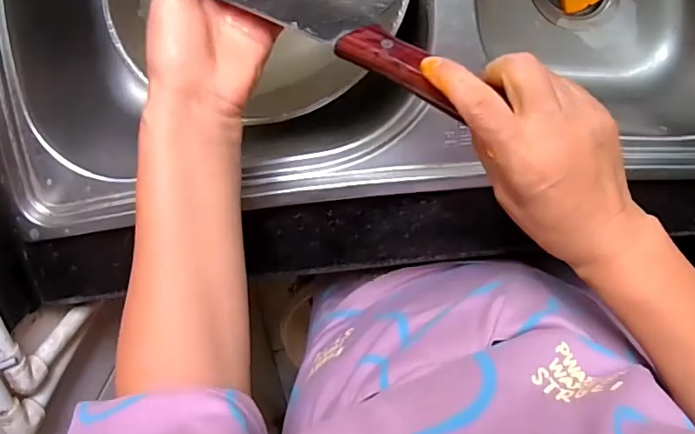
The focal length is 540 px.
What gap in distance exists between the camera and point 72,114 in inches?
17.82

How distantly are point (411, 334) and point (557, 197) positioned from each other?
157 millimetres

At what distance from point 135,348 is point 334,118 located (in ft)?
0.847

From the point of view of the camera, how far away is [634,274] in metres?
0.283

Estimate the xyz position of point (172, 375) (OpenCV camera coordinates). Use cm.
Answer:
(-11.0, 9.5, 30.8)

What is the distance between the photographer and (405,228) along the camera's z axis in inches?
17.11

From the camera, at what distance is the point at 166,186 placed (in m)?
0.307

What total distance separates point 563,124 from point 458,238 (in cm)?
17.8

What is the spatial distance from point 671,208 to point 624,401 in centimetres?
26.1

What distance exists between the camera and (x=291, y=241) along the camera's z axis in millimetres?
447

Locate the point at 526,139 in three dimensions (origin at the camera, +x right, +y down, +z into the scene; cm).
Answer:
(9.4, -4.3, 27.2)

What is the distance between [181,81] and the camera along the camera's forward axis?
0.981 ft

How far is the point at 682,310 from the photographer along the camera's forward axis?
271 mm

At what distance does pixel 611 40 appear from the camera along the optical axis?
1.700 feet

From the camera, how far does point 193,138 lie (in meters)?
0.304

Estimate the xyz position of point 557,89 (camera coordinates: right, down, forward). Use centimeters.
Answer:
(11.7, -7.5, 28.1)
